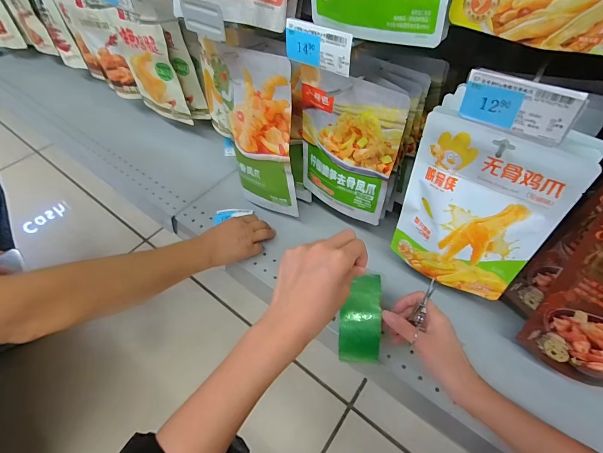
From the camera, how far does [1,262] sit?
44.6 cm

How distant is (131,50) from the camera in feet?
2.40

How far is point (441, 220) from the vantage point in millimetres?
400

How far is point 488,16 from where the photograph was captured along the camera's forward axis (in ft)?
0.91

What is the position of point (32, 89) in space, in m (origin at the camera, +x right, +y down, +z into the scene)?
(-0.878, -0.455, 1.088)

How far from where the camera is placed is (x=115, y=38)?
757 mm

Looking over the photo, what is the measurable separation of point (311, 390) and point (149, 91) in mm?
767

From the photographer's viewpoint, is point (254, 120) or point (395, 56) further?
point (254, 120)

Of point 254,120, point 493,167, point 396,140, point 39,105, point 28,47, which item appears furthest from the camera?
point 28,47

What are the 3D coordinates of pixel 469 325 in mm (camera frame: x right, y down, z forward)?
(267, 156, 491)

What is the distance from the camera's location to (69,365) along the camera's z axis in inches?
23.90

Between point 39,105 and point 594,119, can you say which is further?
point 39,105

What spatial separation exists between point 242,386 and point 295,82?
428 mm

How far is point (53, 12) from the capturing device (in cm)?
90.9

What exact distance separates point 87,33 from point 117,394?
0.81 metres

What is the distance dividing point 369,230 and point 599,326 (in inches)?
14.61

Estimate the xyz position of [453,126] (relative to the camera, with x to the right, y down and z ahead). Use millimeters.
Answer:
(168, -110, 330)

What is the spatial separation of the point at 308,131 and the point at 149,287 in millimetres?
330

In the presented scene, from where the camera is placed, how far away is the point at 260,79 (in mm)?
465

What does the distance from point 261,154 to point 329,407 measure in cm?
46.1

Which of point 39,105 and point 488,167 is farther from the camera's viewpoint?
point 39,105

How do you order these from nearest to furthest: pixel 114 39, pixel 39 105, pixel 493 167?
pixel 493 167 < pixel 114 39 < pixel 39 105

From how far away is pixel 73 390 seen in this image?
1.990 feet
